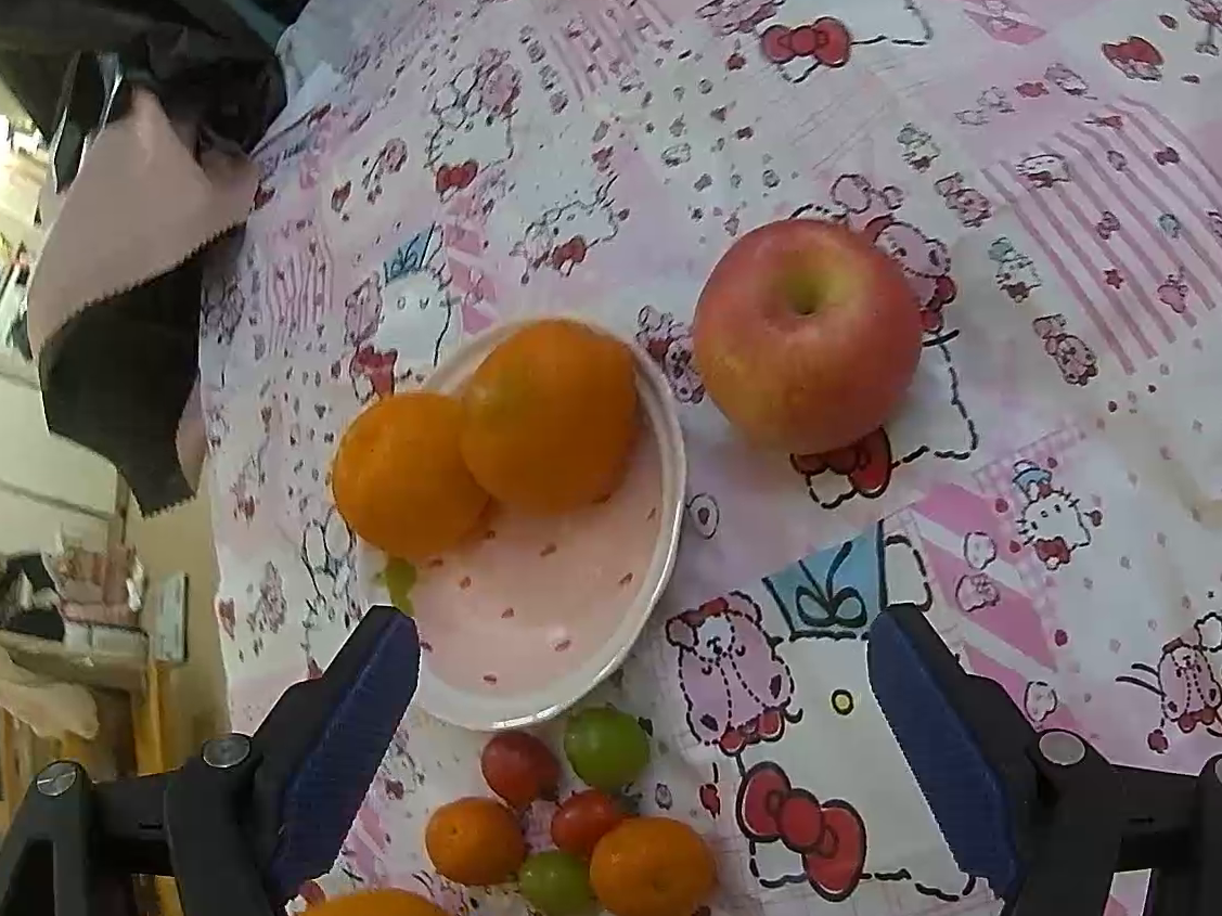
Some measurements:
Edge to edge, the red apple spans 8 cm.
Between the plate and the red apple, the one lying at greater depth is the plate.
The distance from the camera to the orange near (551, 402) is 25 cm.
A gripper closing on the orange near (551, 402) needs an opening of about 7 cm.
